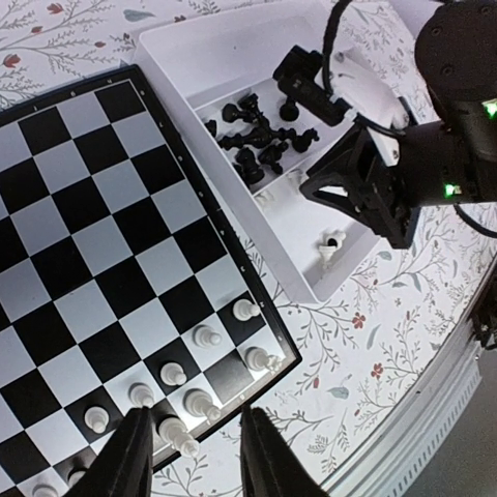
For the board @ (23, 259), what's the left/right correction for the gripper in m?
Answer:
Left by 0.113 meters.
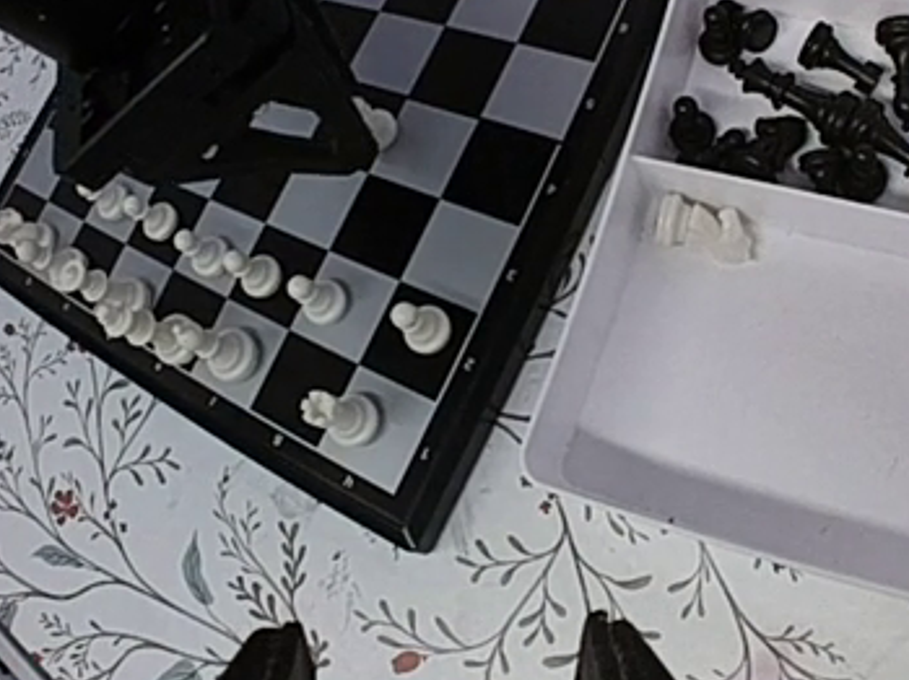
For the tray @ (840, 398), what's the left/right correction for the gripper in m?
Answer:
Right by 0.122 meters.
